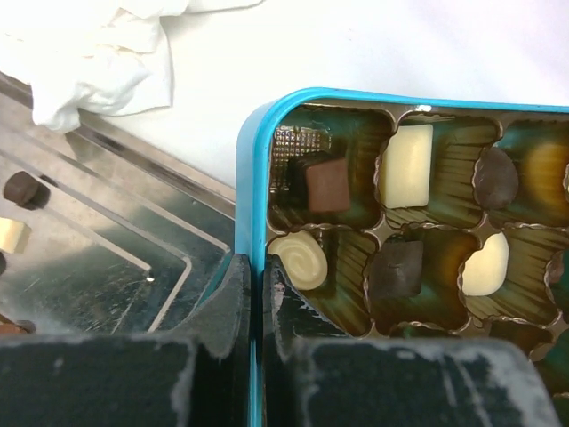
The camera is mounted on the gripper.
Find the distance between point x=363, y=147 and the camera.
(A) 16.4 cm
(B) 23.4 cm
(A) 16.4 cm
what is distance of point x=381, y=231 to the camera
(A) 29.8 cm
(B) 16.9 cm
(B) 16.9 cm
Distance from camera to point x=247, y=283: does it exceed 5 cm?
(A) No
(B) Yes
(B) Yes
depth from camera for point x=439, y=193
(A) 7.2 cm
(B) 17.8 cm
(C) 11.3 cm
(B) 17.8 cm
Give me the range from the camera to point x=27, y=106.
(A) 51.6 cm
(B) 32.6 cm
(B) 32.6 cm
